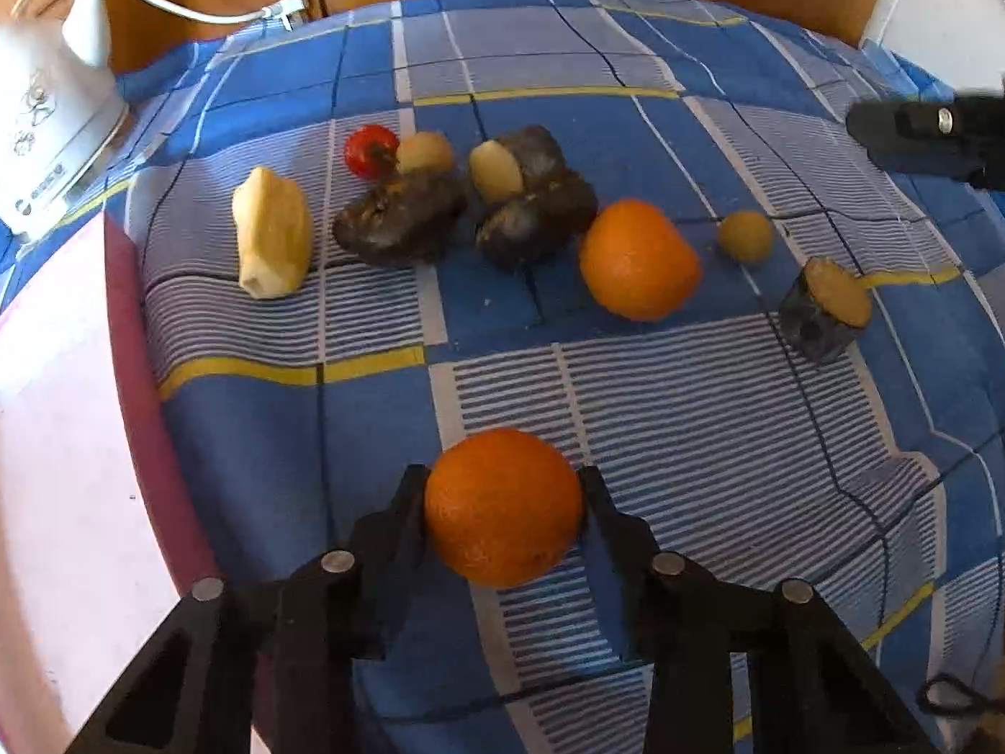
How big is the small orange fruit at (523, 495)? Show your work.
Actual span ≈ 3.6 cm
Opposite edges: (431, 542), (573, 471)
Span in pixels = √((573 − 431)² + (542 − 471)²) = 159 px
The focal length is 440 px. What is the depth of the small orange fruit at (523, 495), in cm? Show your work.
Distance = focal length × actual span / span in pixels = 440 × 3.6 / 159 = 10.0 cm
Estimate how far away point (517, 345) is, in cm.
14.6
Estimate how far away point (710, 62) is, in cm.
25.3
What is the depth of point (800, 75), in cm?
26.2
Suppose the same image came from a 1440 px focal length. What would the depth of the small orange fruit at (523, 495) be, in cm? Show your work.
Distance = focal length × actual span / span in pixels = 1440 × 3.6 / 159 = 32.6 cm
